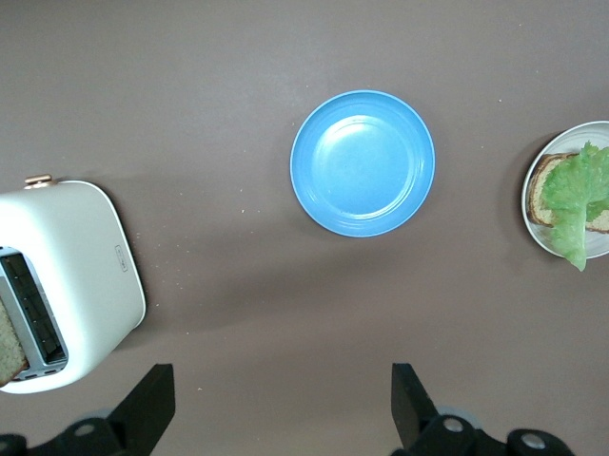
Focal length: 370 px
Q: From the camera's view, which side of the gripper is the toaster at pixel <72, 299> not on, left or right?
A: Right.
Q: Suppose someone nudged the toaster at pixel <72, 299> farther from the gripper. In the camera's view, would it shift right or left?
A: Left.
